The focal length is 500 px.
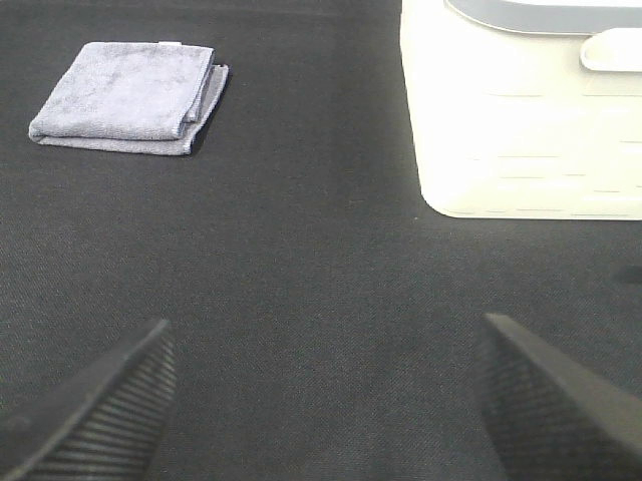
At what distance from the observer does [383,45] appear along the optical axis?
1.988 feet

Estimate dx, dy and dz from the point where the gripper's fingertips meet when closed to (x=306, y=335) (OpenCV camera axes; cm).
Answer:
(-1.1, 5.0, 24.4)

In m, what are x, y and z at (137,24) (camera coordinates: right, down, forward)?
(-0.224, -0.243, 0.619)

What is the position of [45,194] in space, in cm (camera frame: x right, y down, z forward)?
(-24.2, -2.5, 44.5)

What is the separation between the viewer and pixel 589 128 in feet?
1.12

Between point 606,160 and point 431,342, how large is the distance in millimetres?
182

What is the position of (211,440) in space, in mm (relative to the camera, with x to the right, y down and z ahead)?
(-69, 137, 318)

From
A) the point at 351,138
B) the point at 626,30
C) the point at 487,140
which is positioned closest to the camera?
the point at 626,30

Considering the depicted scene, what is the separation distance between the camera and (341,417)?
0.33 m

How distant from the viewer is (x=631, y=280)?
398mm

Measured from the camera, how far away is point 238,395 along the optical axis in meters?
0.34

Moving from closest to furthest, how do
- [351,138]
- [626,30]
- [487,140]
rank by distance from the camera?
[626,30], [487,140], [351,138]

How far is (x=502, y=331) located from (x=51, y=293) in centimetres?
36.9

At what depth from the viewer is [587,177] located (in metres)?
0.38

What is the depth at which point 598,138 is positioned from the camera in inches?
13.74

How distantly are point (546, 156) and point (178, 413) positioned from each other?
12.21 inches

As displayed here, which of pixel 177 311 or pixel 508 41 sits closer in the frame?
pixel 508 41

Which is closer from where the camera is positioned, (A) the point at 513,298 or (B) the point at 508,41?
(B) the point at 508,41

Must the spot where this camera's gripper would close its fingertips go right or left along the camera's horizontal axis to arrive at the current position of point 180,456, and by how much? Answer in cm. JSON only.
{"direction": "left", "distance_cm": 8.7}

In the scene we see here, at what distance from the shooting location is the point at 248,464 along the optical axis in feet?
1.02

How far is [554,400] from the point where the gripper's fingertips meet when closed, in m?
0.05

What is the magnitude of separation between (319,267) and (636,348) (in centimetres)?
23.6

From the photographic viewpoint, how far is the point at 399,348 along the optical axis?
0.36 metres

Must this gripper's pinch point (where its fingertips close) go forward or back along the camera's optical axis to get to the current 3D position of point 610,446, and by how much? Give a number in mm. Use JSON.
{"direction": "back", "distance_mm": 50}

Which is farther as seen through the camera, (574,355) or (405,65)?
(405,65)

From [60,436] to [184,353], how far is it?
0.973 feet
